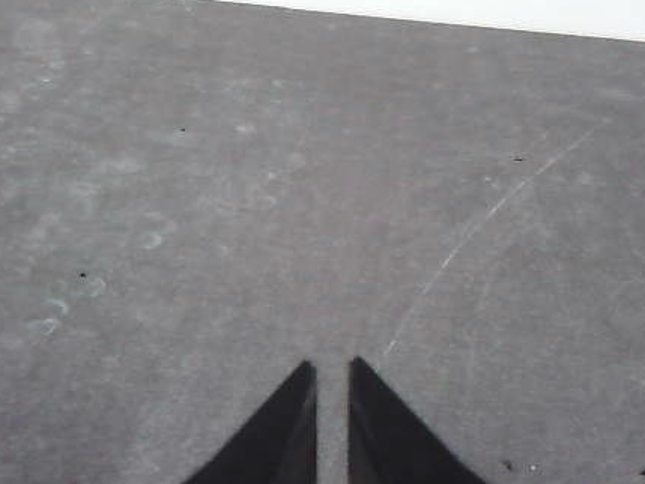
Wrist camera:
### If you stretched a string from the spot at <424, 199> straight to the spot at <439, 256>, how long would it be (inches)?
2.2in.

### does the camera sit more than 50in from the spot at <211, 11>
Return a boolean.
False

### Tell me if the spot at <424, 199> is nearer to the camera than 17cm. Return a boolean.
False

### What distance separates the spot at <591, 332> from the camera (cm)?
31.6cm.

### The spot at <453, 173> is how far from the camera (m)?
0.426m.

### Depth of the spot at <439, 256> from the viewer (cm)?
35.4cm.

